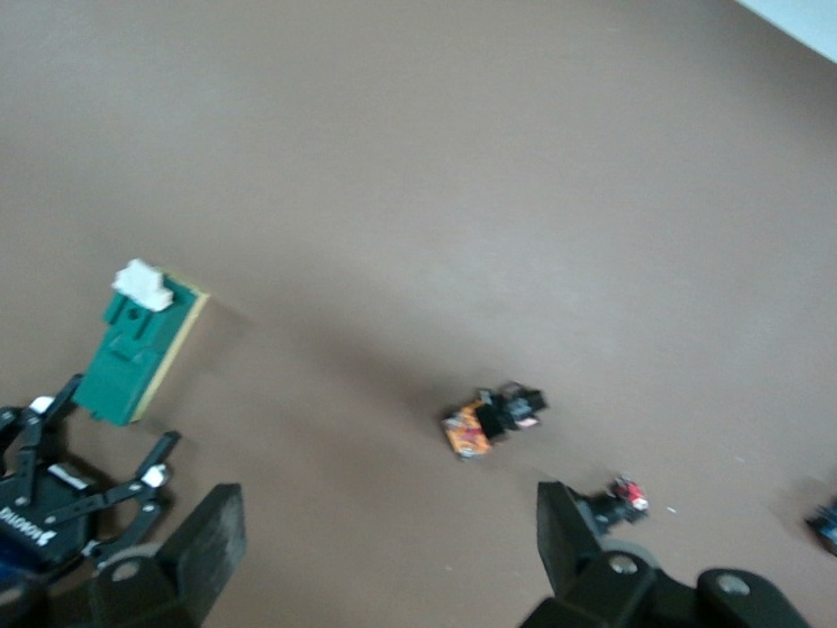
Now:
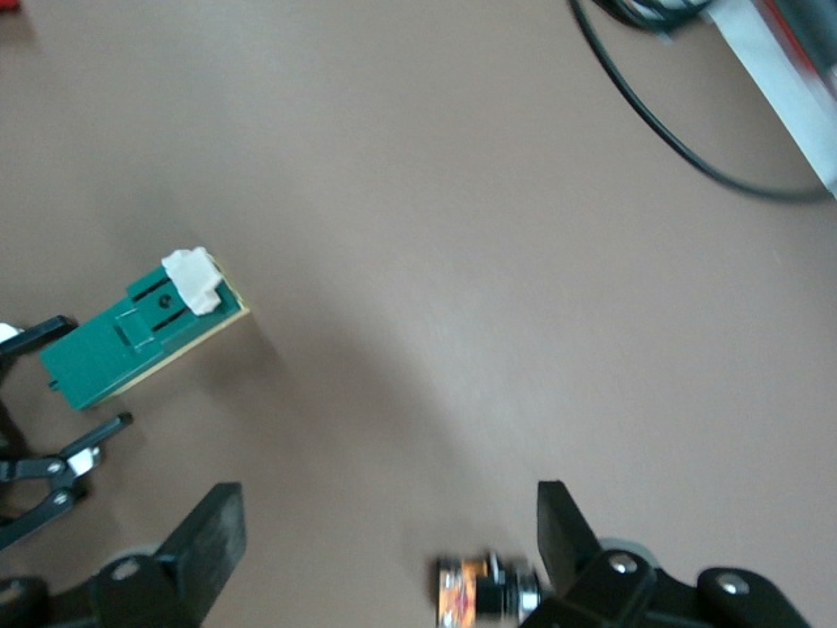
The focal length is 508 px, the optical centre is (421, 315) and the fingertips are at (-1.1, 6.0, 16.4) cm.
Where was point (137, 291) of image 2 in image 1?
[110, 316]
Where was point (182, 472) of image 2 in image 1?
[237, 456]
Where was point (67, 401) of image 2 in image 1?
[111, 425]
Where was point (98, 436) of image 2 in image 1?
[157, 454]
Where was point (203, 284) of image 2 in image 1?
[149, 285]
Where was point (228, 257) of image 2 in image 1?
[170, 260]
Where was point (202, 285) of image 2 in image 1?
[148, 286]
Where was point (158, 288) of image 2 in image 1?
[124, 307]
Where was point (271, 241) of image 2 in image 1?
[196, 232]
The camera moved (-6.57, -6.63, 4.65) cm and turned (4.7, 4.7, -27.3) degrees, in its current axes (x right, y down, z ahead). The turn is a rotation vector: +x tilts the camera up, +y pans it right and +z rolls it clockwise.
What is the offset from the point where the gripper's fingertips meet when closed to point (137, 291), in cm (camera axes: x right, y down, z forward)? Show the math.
Same point in image 1: (110, 316)
Lens distortion: small
Corrected for the turn = (110, 316) rotated by (-4.7, -4.7, 27.3) degrees = (81, 198)
Parallax in y = 198 - 291 = -93 px
Pixels from centre = 198 - 315 = -117 px
Depth = (focal length * move down - pixels from centre * move ahead) / parallax = (508 * (-6.63) - (-117) * 4.65) / (-93) = (-3368.04 - (-544.05)) / (-93) = -2823.99 / (-93) = 30.4 cm
Right of the camera: about -17.2 cm
Down from the camera: about -1.5 cm
From the fingertips = (right, down, depth) - fingertips = (-17.2, -1.5, 30.4) - (-1.1, 6.0, 16.4) = (-16.1, -7.5, 14.0) cm
Between the fingers? no
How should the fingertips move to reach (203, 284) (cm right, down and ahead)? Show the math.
Same point in image 1: (149, 285)
Lens distortion: small
Corrected for the turn = (149, 285) rotated by (-4.7, -4.7, 27.3) degrees = (135, 189)
Parallax in y = 189 - 284 = -95 px
Pixels from centre = 189 - 315 = -126 px
Depth = (focal length * move down - pixels from centre * move ahead) / parallax = (508 * (-6.63) - (-126) * 4.65) / (-95) = (-3368.04 - (-585.9)) / (-95) = -2782.14 / (-95) = 29.3 cm
Right of the camera = (x - centre x) * depth / focal length = (203 - 421) * 29.3 / 508 = -12.6 cm
Down from the camera = (y - centre y) * depth / focal length = (284 - 315) * 29.3 / 508 = -1.8 cm
From the fingertips = (right, down, depth) - fingertips = (-12.6, -1.8, 29.3) - (-1.1, 6.0, 16.4) = (-11.5, -7.8, 12.9) cm
Between the fingers? no
